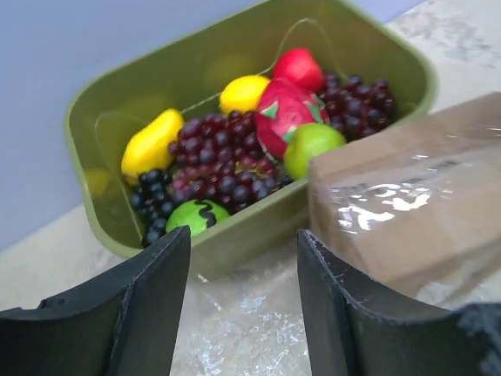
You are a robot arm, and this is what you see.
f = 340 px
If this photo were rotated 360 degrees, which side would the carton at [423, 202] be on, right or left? right
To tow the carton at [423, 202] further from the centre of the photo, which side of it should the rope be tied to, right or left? right
